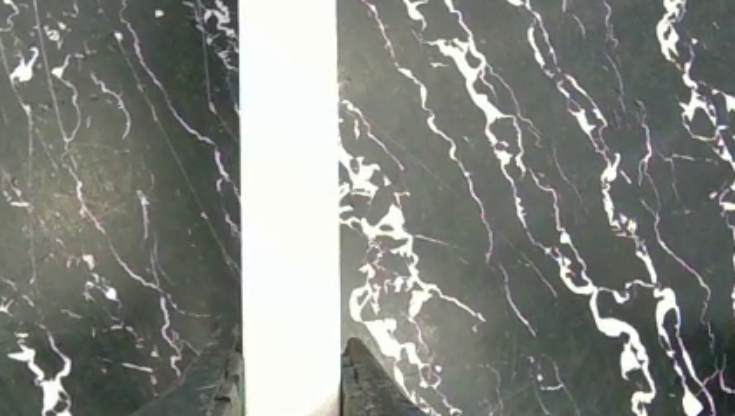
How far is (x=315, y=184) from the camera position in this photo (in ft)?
0.388

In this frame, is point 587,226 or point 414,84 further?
point 587,226

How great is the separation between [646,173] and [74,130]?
0.377 metres

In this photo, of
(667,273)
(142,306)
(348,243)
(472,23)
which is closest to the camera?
(142,306)

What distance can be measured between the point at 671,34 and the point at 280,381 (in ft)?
1.674

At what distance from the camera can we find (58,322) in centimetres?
40.3

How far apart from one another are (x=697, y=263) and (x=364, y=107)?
26.7 centimetres

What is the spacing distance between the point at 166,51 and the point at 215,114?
4.5 centimetres

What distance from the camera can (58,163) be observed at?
408 millimetres

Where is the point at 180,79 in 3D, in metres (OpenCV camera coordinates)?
(-0.109, -0.074, 0.434)

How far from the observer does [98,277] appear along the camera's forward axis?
412 millimetres

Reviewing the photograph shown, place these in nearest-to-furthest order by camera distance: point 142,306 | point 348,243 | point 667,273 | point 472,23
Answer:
point 142,306 < point 348,243 < point 472,23 < point 667,273

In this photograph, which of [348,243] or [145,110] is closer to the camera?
[145,110]

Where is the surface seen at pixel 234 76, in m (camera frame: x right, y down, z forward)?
(-0.079, -0.077, 0.444)

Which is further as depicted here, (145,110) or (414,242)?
(414,242)

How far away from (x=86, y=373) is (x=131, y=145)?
130 mm

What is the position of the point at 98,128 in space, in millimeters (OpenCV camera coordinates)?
(-152, -45, 416)

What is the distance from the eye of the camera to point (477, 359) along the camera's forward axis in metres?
0.487

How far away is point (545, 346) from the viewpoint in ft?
1.656

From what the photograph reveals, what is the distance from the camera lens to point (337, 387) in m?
0.120

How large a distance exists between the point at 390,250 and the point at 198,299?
0.122 meters

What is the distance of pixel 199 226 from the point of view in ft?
1.419

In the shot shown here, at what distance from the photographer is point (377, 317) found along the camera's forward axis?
1.528 ft
